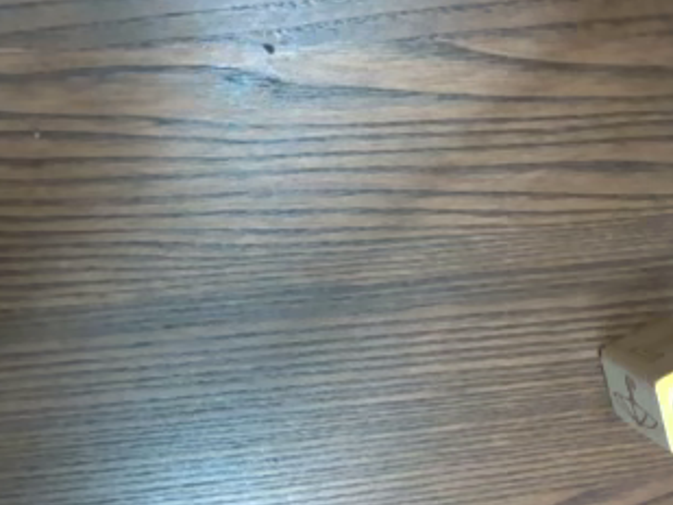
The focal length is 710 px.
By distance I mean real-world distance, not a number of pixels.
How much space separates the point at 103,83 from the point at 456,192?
0.364 feet

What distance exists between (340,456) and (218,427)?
0.044 metres

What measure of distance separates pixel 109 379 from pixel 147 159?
6.8cm

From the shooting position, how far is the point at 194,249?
210mm

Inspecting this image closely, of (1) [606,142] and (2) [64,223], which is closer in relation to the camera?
(2) [64,223]

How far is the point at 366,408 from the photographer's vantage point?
237 millimetres

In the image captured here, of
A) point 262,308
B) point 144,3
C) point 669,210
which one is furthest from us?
point 669,210

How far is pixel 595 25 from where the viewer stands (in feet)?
0.750

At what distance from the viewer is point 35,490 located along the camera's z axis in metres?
0.214

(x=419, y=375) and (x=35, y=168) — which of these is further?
(x=419, y=375)

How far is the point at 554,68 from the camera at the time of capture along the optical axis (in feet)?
0.748

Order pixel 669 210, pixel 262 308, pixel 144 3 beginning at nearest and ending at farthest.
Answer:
pixel 144 3 < pixel 262 308 < pixel 669 210

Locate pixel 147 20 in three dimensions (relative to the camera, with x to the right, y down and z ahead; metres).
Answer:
(-0.052, -0.063, 0.194)

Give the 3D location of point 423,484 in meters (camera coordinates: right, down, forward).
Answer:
(0.031, 0.083, 0.250)

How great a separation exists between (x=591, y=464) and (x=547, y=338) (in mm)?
58

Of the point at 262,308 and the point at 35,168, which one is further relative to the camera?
the point at 262,308

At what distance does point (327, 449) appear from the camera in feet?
0.777

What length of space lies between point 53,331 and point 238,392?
6.0cm

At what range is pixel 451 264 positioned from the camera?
23.3 cm

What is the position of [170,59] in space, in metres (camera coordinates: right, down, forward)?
(-0.046, -0.053, 0.198)

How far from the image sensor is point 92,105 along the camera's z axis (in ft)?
0.639

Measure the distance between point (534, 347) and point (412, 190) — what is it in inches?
2.89

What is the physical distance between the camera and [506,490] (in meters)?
0.260
